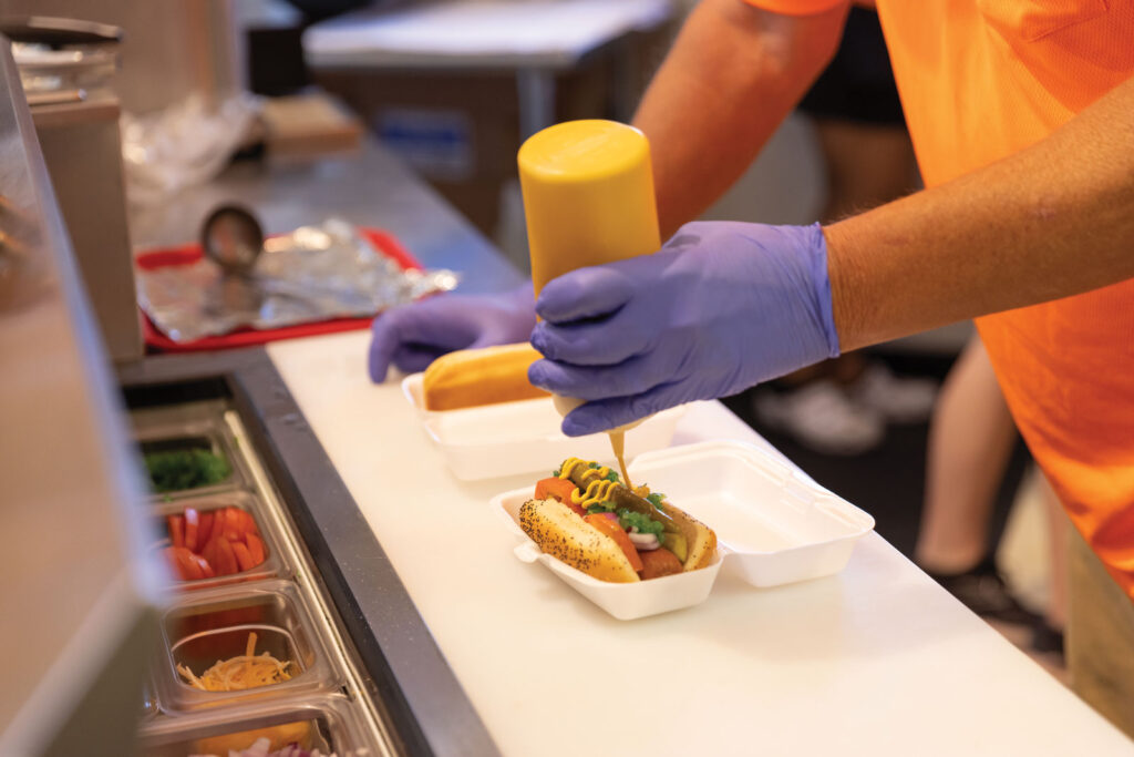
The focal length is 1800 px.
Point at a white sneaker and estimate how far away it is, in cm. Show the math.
Pixel: (822, 419)
Edges: (754, 399), (885, 435)
Apparent span = sqrt((885 - 754)^2 + (435 - 399)^2) = 136 px
Physical span: about 20.1 cm
Distance from the camera = focal length * physical span / apparent span = 1800 * 20.1 / 136 = 266.0 cm
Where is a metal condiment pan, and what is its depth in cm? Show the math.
Pixel: (229, 635)
Edges: (161, 652), (322, 635)
Apparent span = sqrt((322 - 161)^2 + (652 - 635)^2) = 162 px
Physical span: about 9.4 cm
Distance from the camera = focal length * physical span / apparent span = 1800 * 9.4 / 162 = 104.4 cm
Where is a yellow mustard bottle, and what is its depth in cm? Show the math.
Pixel: (585, 204)
Edges: (585, 123), (622, 473)
Apparent span = sqrt((622 - 585)^2 + (473 - 123)^2) = 352 px
Physical span: about 18.1 cm
Distance from the camera = focal length * physical span / apparent span = 1800 * 18.1 / 352 = 92.6 cm
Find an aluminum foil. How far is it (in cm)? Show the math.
Pixel: (285, 285)
Edges: (140, 303), (455, 274)
Apparent span = sqrt((455 - 140)^2 + (303 - 274)^2) = 316 px
Physical span: about 26.3 cm
Distance from the camera = focal length * physical span / apparent span = 1800 * 26.3 / 316 = 149.8 cm
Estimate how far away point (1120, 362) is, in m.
1.085
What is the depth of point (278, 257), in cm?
157.8
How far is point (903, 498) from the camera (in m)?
2.429
